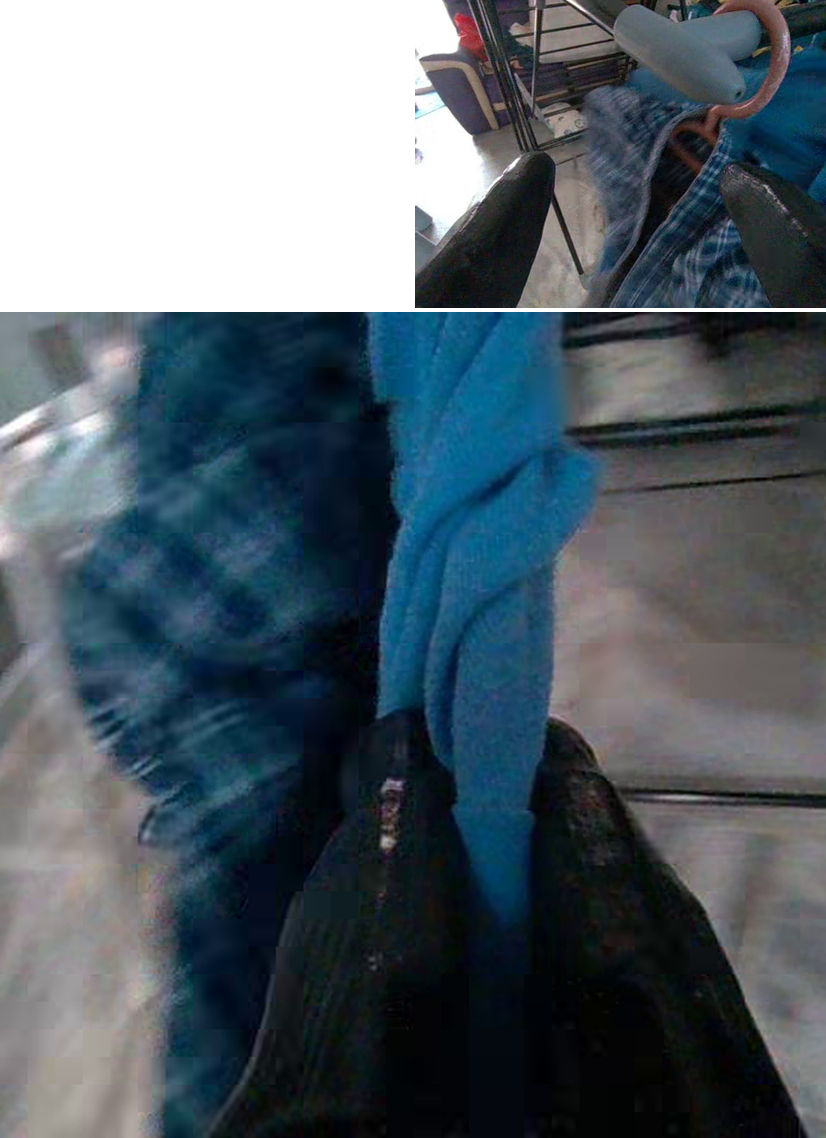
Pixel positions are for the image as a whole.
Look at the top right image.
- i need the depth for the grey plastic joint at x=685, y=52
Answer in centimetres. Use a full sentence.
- The distance from the camera to the grey plastic joint at x=685, y=52 is 10.1 cm.
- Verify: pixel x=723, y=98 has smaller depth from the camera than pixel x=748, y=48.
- yes
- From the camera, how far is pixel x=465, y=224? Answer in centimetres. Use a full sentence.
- Along the camera's viewing axis, pixel x=465, y=224 is 6.0 cm out.
